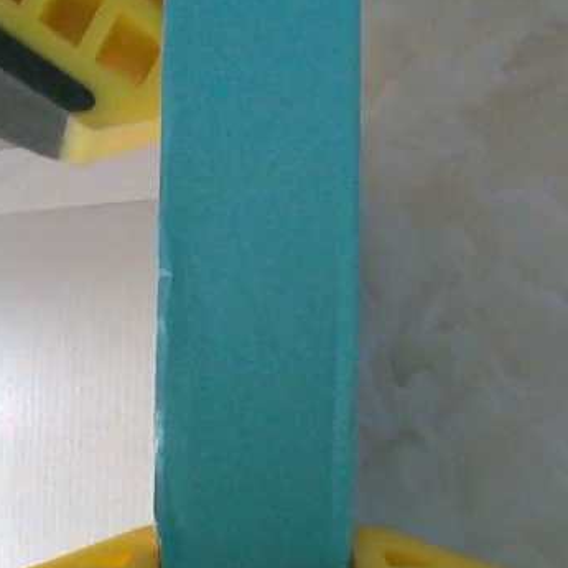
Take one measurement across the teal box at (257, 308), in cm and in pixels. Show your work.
Real size ≈ 2.5 cm
Edge pixels: (160, 307), (356, 311)
Size in the image = √((356 − 160)² + (311 − 307)²) = 196 px
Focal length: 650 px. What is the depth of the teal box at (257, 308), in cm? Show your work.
Depth = focal length × real size / size in the image = 650 × 2.5 / 196 = 8.3 cm
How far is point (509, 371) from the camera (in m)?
0.189
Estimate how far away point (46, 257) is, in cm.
26.5
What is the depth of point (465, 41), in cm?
20.3
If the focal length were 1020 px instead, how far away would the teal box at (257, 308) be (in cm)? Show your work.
Depth = focal length × real size / size in the image = 1020 × 2.5 / 196 = 13.0 cm
